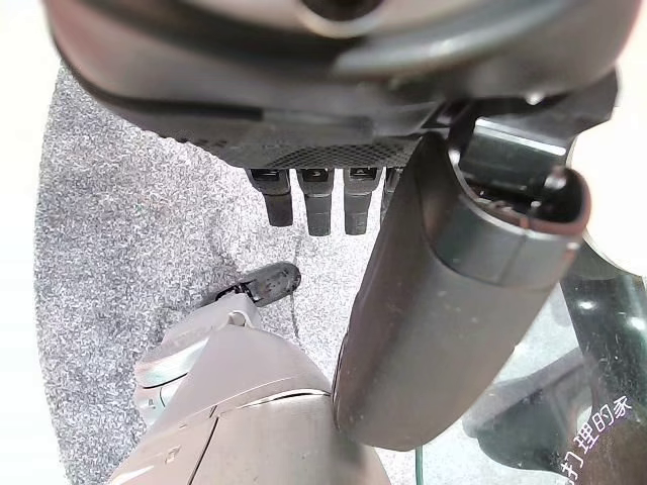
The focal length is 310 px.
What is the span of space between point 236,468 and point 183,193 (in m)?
0.570

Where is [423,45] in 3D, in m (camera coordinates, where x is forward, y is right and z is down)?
(0.042, 0.012, -0.029)

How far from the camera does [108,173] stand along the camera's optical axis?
56.1cm

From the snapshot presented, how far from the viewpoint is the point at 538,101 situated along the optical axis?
49 mm

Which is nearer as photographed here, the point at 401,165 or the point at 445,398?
the point at 445,398

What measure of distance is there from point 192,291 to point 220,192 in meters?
0.194

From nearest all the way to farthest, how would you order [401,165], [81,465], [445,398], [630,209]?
[445,398], [401,165], [630,209], [81,465]

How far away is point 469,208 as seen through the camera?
0.047 metres

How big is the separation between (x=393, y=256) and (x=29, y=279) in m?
0.709

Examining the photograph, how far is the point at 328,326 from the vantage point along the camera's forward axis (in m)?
0.593

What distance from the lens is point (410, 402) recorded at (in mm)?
71

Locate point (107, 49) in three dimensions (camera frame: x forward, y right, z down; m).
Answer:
(0.044, -0.033, -0.030)

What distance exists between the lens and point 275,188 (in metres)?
0.137

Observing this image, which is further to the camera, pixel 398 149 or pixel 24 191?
pixel 24 191

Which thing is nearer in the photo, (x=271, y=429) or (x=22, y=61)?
(x=271, y=429)

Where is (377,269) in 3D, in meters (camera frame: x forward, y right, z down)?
(0.066, 0.009, 0.003)

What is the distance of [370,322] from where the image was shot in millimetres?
69

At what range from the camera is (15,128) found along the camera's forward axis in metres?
0.537

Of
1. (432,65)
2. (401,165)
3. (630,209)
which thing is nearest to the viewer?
(432,65)

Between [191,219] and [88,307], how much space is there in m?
0.228

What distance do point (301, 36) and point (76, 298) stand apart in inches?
26.46

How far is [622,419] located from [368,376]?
0.403 m

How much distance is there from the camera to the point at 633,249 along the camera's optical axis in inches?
12.52
